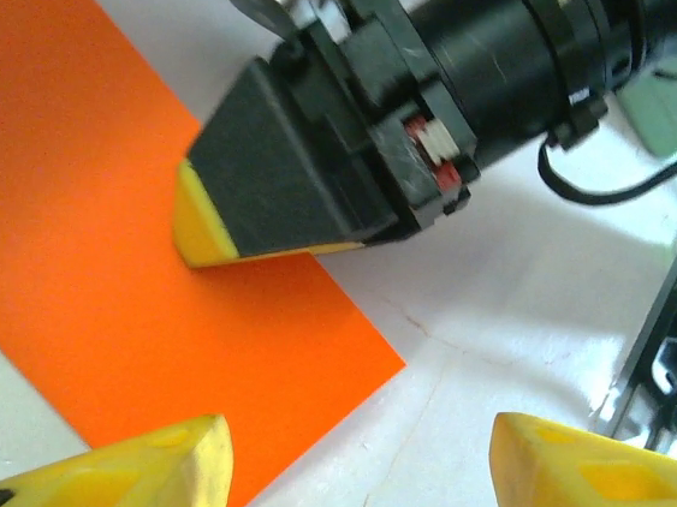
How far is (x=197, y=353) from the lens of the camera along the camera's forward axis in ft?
0.594

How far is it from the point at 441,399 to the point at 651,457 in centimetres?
15.7

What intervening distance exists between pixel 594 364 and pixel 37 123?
0.298 m

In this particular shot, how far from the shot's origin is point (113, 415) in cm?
16.5

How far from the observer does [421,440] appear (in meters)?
0.210

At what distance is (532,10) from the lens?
0.414 ft

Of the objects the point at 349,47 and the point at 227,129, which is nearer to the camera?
the point at 349,47

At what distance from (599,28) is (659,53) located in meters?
0.023

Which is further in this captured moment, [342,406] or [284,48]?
[342,406]

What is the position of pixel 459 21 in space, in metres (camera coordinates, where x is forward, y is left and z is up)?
(0.129, -0.033, 0.064)

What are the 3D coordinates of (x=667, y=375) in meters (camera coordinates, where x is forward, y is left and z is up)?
(0.281, -0.203, -0.075)

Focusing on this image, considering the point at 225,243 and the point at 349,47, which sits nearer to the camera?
the point at 349,47

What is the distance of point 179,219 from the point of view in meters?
0.162

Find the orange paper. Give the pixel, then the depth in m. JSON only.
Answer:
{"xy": [77, 215], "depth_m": 0.176}

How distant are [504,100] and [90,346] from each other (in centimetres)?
15.8

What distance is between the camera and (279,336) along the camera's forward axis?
196 mm

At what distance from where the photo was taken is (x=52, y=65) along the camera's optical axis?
186mm

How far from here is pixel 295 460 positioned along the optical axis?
18.6 cm
